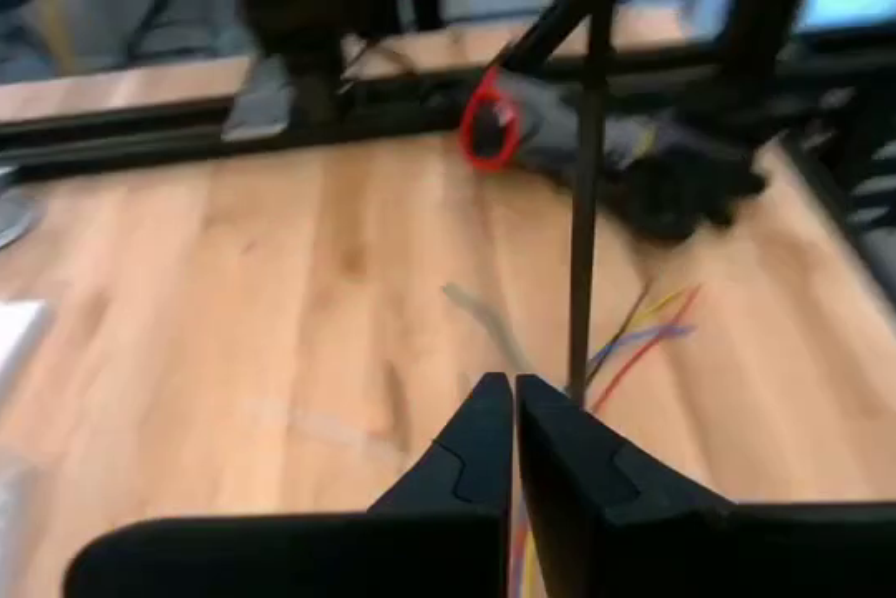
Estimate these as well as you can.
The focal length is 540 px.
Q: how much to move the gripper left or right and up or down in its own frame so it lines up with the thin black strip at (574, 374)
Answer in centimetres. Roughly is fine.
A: The gripper should go 5 centimetres to the right and 9 centimetres down.
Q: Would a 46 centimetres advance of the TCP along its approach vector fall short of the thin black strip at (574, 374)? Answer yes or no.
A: No.
